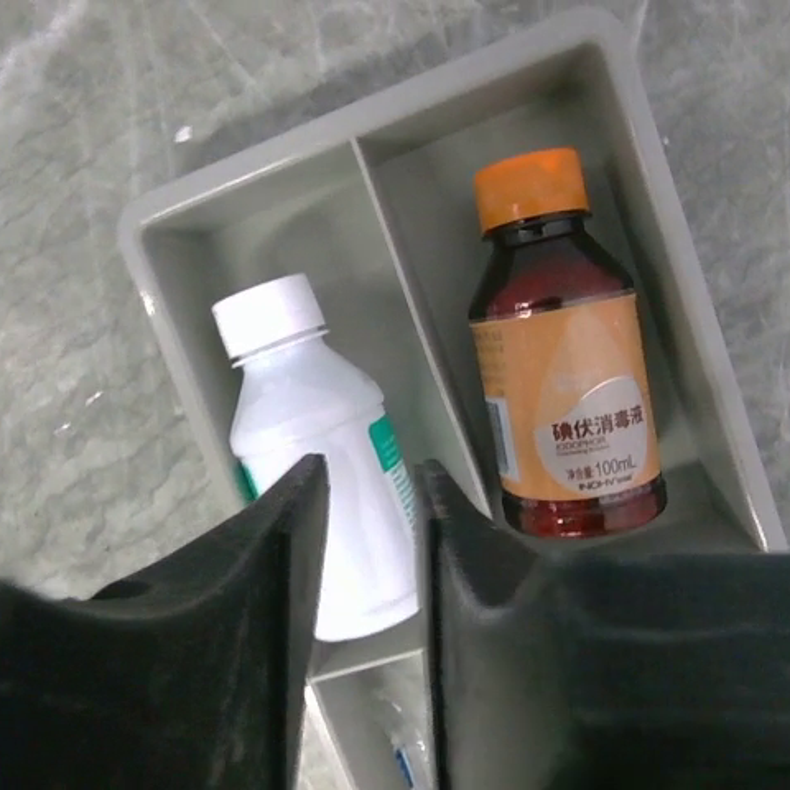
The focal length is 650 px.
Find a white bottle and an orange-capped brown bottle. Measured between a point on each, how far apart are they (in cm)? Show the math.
White bottle: pixel (305, 402), depth ≈ 17.1 cm
Orange-capped brown bottle: pixel (553, 308), depth ≈ 15.7 cm
Offset in the image plane ≈ 6.6 cm
Depth offset = 17.1 − 15.7 = 1.4 cm
Total distance = √(offset in the image plane² + depth offset²) = √(6.6² + 1.4²) = 6.7 cm
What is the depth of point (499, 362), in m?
0.167
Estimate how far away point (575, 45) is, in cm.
15.9
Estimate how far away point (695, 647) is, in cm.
3.1
